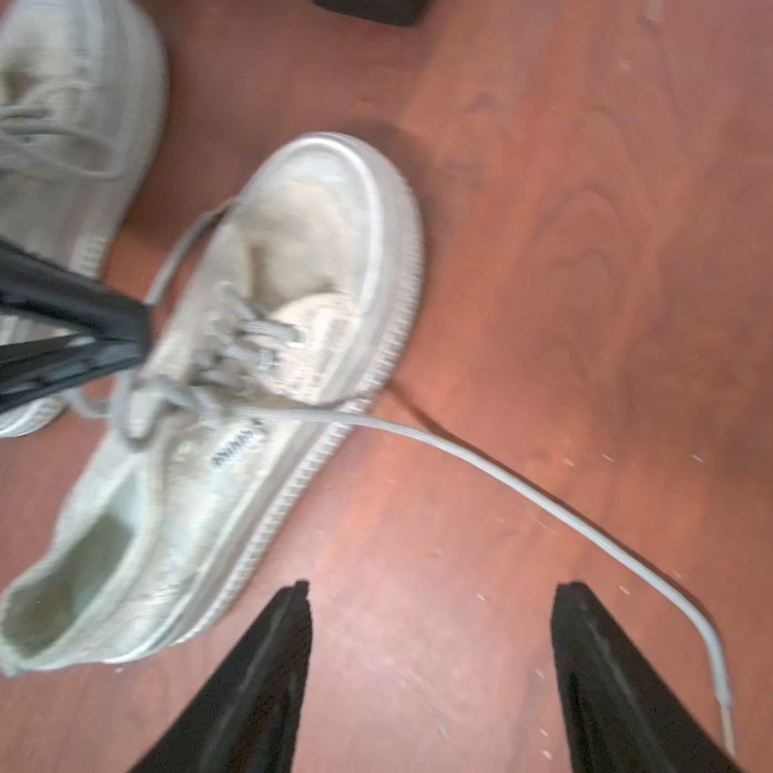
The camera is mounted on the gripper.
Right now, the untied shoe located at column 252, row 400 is 130 millimeters from the gripper tips.
